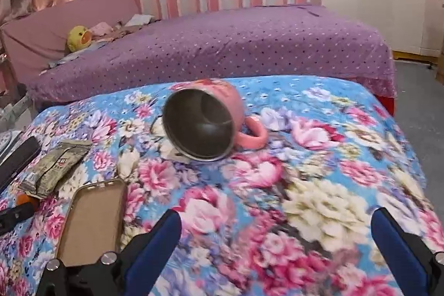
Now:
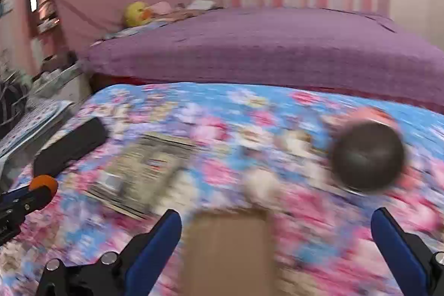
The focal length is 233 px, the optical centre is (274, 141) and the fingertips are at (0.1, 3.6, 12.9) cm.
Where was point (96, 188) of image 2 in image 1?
[23, 184]
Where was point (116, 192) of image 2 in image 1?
[34, 184]
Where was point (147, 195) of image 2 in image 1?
[50, 183]
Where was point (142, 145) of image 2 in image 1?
[57, 149]
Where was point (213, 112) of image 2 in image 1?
[109, 114]
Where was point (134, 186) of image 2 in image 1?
[44, 178]
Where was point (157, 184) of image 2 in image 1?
[58, 175]
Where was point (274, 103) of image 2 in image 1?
[156, 97]
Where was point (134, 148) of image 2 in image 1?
[51, 153]
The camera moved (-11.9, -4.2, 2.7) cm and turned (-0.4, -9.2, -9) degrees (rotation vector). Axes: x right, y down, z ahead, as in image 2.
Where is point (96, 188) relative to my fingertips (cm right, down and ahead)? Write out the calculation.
In image 1: (23, 184)
Lens distortion: too large to triangulate
Depth by eye: about 19.2 cm
Right of the camera: about -19.2 cm
Down from the camera: about 5.1 cm
From the fingertips = (right, down, depth) - fingertips = (-19.2, 5.1, 19.2) - (0.1, 3.6, 12.9) = (-19.3, 1.5, 6.3) cm
Would the fingertips close on that exact spot? no
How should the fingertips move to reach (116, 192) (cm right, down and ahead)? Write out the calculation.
In image 1: (34, 184)
Lens distortion: too large to triangulate
Depth by eye: about 19.1 cm
Right of the camera: about -16.0 cm
Down from the camera: about 5.1 cm
From the fingertips = (right, down, depth) - fingertips = (-16.0, 5.1, 19.1) - (0.1, 3.6, 12.9) = (-16.1, 1.5, 6.2) cm
Would the fingertips close on that exact spot? no
